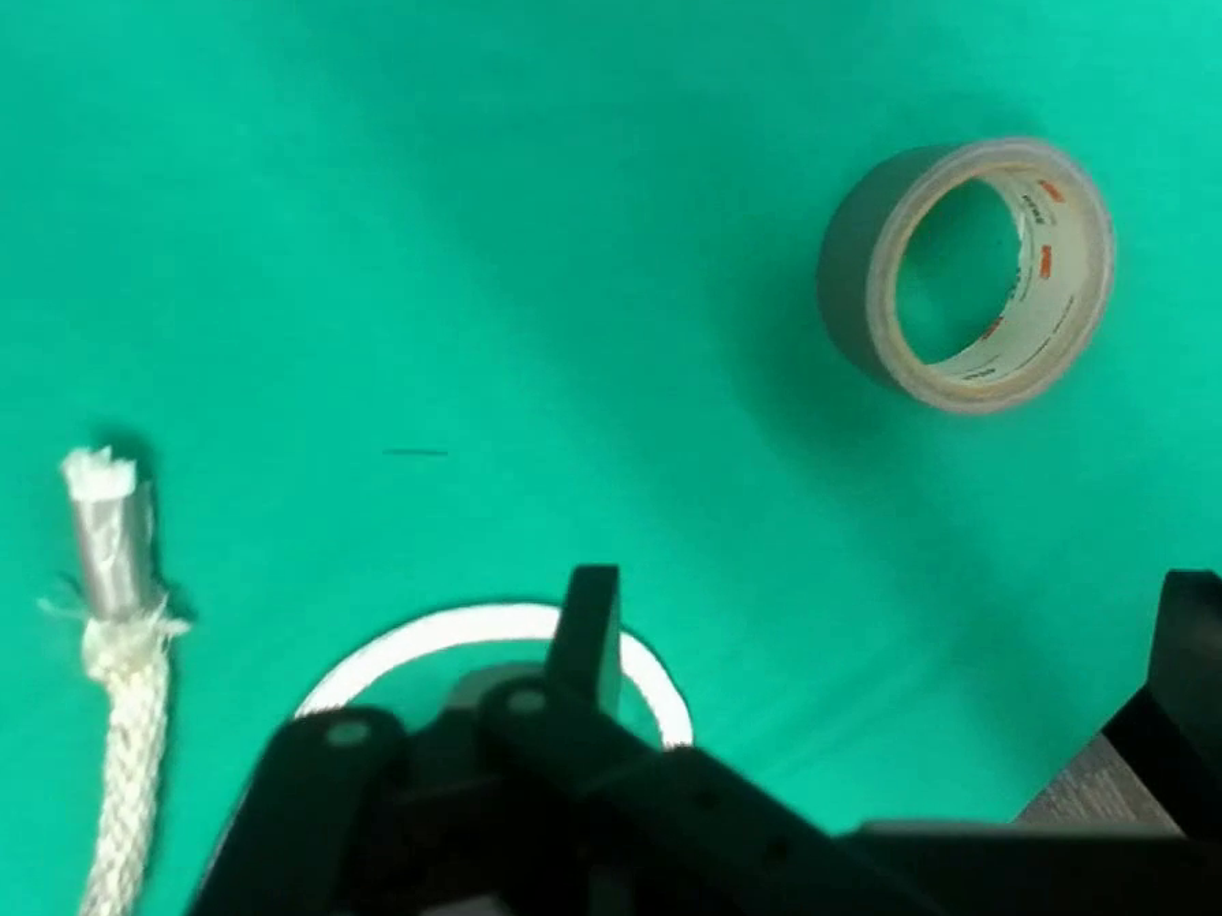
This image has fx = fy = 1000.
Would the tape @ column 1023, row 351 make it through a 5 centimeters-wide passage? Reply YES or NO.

NO

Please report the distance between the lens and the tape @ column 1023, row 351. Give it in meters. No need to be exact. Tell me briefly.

The tape @ column 1023, row 351 is at a depth of 0.39 meters.

